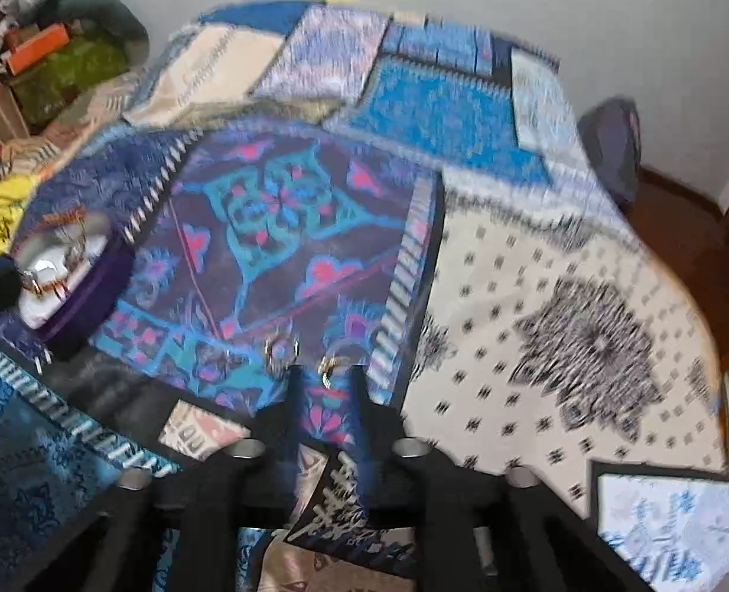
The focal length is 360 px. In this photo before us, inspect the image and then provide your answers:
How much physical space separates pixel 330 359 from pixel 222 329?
66 mm

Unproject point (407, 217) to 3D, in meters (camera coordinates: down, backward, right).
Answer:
(-0.050, -0.229, 0.028)

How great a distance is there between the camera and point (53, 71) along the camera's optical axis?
2.725 ft

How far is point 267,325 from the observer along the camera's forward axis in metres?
0.204

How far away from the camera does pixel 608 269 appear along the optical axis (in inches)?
7.92

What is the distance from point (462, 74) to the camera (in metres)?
0.499

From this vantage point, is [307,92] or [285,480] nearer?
[285,480]

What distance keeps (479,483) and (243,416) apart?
136mm

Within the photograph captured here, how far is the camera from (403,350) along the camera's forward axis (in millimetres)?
202

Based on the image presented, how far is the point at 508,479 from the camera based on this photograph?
0.230ft

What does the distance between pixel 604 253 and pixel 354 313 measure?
178mm

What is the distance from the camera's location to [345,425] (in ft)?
0.585

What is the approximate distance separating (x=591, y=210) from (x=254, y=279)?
0.350 m

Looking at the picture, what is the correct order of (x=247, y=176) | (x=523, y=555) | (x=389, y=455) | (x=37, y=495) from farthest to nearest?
(x=247, y=176)
(x=37, y=495)
(x=389, y=455)
(x=523, y=555)

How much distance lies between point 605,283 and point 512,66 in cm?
51.7

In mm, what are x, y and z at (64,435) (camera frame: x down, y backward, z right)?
(81, -142, -165)

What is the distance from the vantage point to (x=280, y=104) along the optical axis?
39.1 centimetres

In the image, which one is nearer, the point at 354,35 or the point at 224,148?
the point at 224,148

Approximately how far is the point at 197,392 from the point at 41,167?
0.837 meters

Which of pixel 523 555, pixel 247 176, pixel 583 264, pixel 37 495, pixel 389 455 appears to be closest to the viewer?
pixel 523 555

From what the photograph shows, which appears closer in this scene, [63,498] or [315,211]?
[63,498]

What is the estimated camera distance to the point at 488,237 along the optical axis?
8.92 inches

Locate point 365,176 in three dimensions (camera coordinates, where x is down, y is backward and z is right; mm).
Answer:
(-87, -258, 2)
